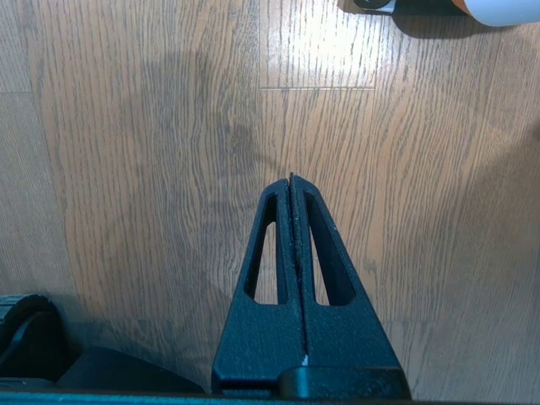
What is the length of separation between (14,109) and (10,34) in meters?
0.079

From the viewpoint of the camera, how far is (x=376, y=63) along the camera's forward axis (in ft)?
1.293

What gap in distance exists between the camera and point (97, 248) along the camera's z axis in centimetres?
45.8

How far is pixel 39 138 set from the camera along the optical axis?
1.335 feet

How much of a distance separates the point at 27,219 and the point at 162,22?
0.294m

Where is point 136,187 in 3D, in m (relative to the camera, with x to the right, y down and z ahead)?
(-0.163, -0.019, 0.431)

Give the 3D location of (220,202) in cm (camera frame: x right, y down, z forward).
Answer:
(-6.1, 0.0, 44.1)

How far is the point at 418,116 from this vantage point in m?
0.416

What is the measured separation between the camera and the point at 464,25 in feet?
1.263

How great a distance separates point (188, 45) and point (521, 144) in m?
0.401

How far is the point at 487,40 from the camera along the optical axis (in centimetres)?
39.2

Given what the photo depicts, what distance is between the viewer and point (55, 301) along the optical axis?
485 mm

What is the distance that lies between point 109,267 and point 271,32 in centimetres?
35.1

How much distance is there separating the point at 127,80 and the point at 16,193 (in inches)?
7.99

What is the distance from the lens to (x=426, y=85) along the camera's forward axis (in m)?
0.404

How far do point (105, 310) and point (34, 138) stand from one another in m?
0.243

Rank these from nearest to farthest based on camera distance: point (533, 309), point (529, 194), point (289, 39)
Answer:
point (289, 39)
point (529, 194)
point (533, 309)

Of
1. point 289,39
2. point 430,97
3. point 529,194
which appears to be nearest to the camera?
point 289,39

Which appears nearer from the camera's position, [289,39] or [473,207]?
[289,39]

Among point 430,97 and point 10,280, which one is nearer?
point 430,97

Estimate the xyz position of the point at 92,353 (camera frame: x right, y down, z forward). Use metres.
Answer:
(-0.249, 0.211, 0.492)

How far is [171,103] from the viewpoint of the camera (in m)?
0.398

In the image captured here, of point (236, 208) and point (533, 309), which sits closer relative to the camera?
point (236, 208)
